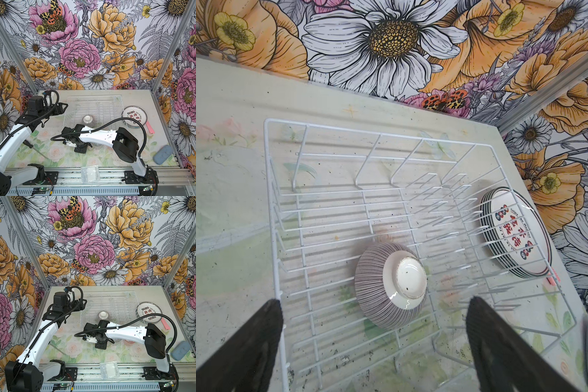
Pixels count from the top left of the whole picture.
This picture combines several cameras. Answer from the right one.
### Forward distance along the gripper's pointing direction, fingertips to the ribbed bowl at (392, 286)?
14.2 centimetres

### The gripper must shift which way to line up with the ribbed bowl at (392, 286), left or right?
Right

